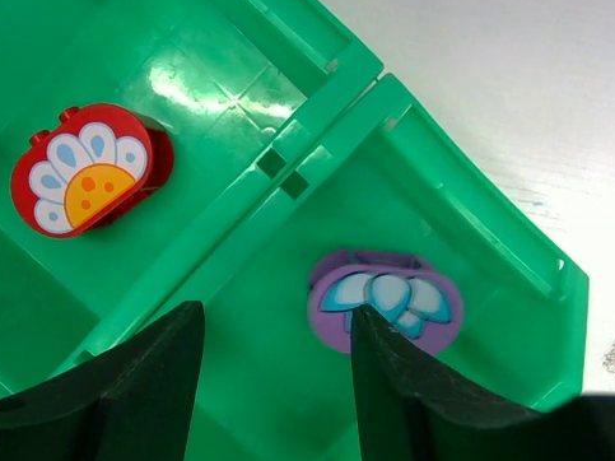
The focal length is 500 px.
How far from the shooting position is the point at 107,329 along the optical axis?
156 mm

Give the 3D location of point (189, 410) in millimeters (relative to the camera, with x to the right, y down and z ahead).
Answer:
(-32, 49, 131)

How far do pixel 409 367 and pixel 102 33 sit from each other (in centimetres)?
19.9

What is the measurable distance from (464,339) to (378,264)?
2.28 inches

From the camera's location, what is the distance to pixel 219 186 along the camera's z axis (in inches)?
8.76

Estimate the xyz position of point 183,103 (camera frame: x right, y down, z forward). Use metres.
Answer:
(-0.055, -0.056, 0.222)

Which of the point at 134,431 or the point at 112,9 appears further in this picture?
the point at 112,9

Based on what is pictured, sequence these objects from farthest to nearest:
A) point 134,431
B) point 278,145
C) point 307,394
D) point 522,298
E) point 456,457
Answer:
point 307,394 → point 522,298 → point 278,145 → point 134,431 → point 456,457

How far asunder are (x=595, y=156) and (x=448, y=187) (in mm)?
91

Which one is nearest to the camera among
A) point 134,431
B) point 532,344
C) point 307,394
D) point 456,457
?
point 456,457

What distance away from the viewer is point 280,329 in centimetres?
23.5

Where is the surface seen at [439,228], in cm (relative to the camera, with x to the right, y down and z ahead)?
(5.8, -0.1, 22.1)

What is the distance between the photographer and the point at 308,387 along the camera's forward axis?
238mm

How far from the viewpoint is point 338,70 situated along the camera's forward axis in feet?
0.569

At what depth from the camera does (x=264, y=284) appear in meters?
0.232

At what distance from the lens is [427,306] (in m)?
0.201

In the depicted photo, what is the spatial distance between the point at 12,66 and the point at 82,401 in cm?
17.4

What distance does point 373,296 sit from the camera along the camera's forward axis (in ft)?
0.657

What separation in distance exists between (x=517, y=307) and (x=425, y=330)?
43 mm

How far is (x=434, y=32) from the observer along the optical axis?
0.738 feet

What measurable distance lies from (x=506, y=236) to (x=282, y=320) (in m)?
0.105

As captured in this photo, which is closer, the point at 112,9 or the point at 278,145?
the point at 278,145

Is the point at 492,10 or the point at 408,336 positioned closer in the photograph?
the point at 408,336
